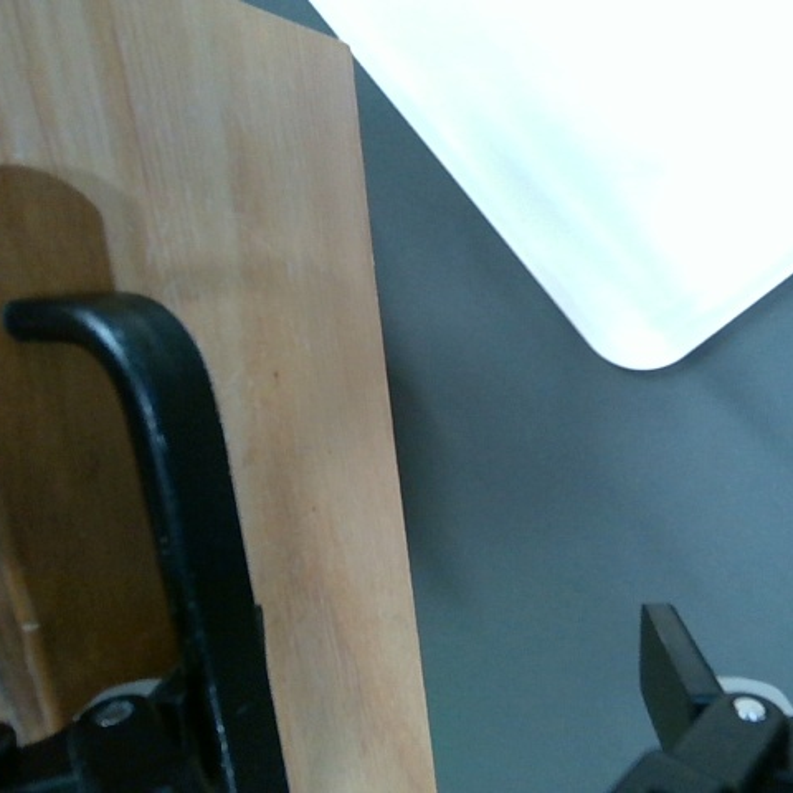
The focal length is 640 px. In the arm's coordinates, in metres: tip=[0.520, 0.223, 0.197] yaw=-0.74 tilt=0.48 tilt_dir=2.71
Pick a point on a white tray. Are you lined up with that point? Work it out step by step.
White tray: at (664, 152)
Where the gripper would land: (647, 398)
Error right in the image ~ 0.003 m
Error up in the image ~ 0.124 m
Image right, in the arm's axes = (cos(yaw), sin(yaw)) = (cos(-0.74), sin(-0.74)) = (0.738, -0.674)
Image up, in the arm's axes = (-sin(yaw), cos(yaw)) = (0.674, 0.738)
Move = error right * image right + error up * image up = 0.003 * (0.738, -0.674) + 0.124 * (0.674, 0.738) = (0.086, 0.089) m
Target = tip + move = (0.520, 0.223) + (0.086, 0.089) = (0.606, 0.312) m
Distance to move = sqrt(0.086**2 + 0.089**2) = 0.124 m
Lined up (within 0.02 m)? 0.124 >= 0.02, so no
